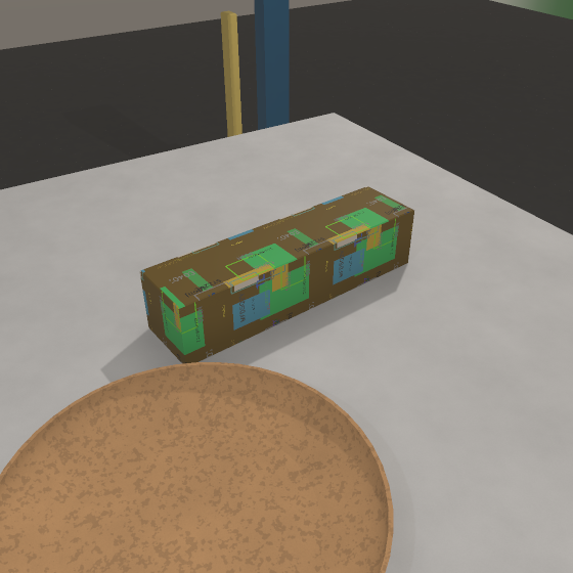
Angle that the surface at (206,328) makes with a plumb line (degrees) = 0
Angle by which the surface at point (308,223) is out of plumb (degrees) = 90
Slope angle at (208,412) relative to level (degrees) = 18
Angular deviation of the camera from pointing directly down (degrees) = 55
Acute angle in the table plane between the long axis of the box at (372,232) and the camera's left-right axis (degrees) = 37
